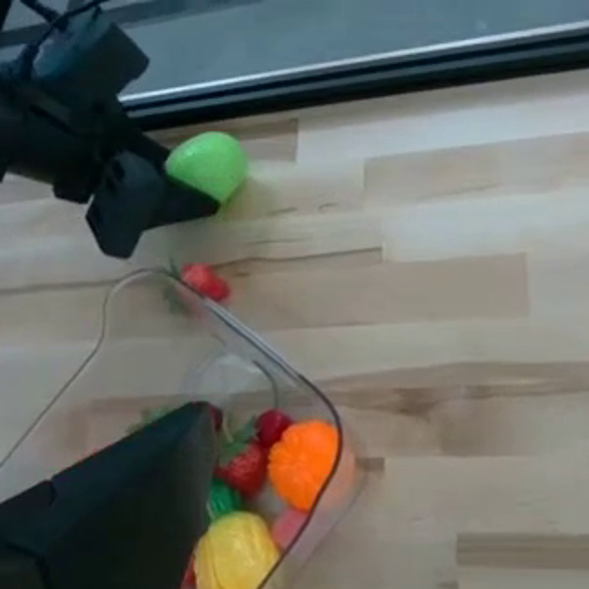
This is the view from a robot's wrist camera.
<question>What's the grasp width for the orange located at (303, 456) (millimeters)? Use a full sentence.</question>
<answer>The orange located at (303, 456) is roughly 38 mm across.</answer>
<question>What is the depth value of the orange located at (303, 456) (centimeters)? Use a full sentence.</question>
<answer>Seen from the camera, the orange located at (303, 456) lies at a depth of 34.7 cm.</answer>
